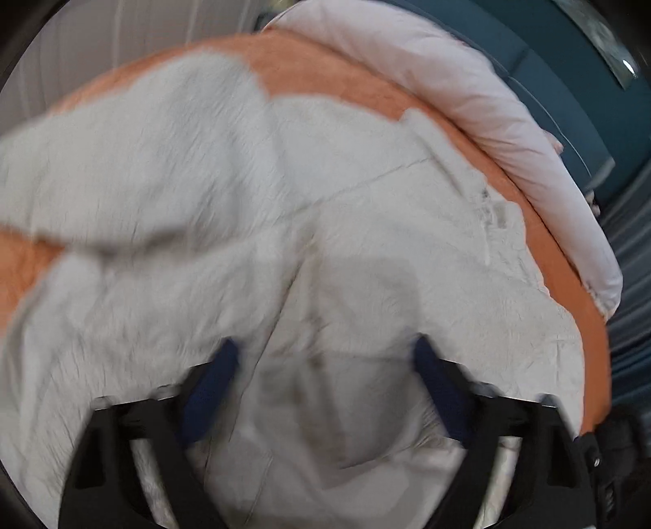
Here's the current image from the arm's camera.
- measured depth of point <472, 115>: 48.6 cm
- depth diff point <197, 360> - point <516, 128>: -32.4 cm
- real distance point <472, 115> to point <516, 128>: 12.7 cm
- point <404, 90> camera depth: 37.9 cm
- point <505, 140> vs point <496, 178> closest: Point <496, 178>
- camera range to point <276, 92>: 22.0 cm
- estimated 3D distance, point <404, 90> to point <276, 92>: 31.0 cm
